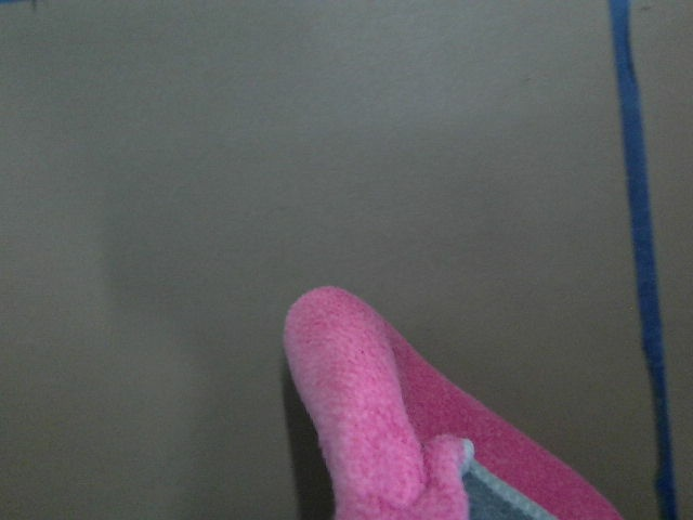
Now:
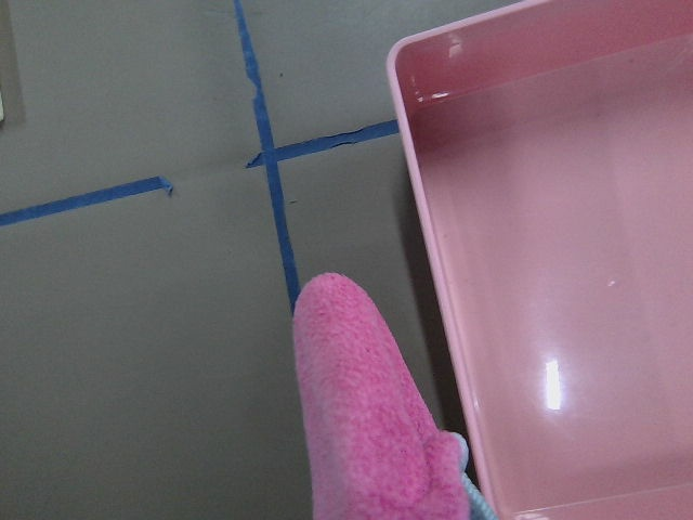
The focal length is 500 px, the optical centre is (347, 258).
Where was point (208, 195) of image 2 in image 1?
out of view
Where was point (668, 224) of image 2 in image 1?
out of view
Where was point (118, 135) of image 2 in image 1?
out of view
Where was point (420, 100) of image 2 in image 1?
out of view
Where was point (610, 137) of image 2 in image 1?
out of view
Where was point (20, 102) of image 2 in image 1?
out of view
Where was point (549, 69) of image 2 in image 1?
out of view
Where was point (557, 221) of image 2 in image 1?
out of view
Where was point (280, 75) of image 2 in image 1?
out of view
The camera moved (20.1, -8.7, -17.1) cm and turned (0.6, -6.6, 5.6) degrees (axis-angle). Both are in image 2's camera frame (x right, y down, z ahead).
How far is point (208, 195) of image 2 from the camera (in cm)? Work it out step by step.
In image 1: out of view, so can't triangulate
Depth by eye ≈ 38.7 cm
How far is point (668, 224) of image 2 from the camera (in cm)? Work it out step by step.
In image 1: out of view, so can't triangulate
Depth by eye ≈ 34.5 cm
